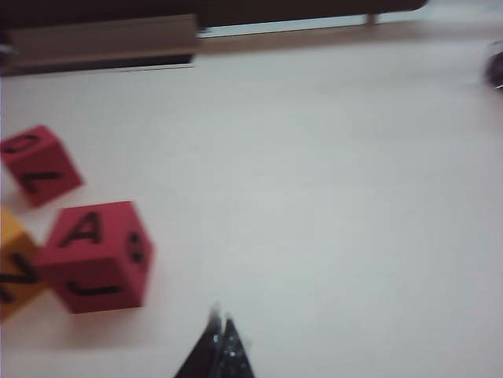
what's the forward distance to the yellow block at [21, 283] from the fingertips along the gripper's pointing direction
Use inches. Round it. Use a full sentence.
In the gripper's forward direction, the gap from the tips to the yellow block at [21, 283] measures 4in.
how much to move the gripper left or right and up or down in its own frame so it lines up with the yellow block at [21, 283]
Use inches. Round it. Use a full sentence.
The sideways and vertical offset from the gripper's axis to the yellow block at [21, 283] is 6in left and 4in down.
